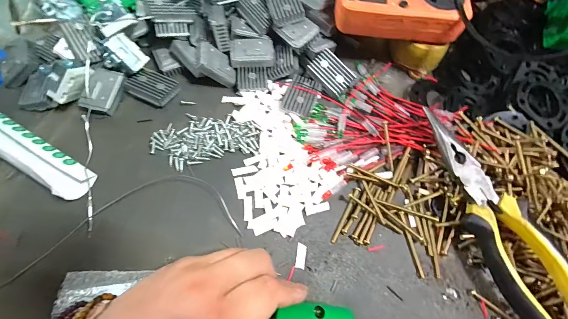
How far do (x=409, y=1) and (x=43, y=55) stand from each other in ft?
1.257

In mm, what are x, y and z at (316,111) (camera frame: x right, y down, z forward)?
(34, -49, 298)

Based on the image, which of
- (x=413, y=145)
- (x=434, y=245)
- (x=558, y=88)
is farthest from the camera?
(x=558, y=88)

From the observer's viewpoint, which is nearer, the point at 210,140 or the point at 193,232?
the point at 193,232

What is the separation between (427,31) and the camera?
0.292m

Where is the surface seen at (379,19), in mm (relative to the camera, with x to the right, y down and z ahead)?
(94, -138, 282)

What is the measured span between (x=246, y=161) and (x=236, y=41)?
0.137 m

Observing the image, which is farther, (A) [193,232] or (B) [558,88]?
(B) [558,88]

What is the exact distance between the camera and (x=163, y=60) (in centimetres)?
31.1

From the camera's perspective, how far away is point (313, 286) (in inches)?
9.16

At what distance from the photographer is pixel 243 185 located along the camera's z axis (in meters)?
0.266

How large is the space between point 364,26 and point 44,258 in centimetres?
34.9

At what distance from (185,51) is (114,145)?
0.118m

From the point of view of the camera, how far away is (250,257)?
0.189 metres

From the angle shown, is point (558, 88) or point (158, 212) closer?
point (158, 212)

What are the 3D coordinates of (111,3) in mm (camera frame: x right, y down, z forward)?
(-160, -144, 265)

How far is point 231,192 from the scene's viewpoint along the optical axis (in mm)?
262

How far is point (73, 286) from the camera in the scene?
21.4 centimetres

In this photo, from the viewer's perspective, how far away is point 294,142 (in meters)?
0.284

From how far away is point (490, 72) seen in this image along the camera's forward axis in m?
0.322

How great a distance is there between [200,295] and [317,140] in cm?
17.0

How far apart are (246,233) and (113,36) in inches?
9.02

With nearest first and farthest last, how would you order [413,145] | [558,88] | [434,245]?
[434,245] < [413,145] < [558,88]
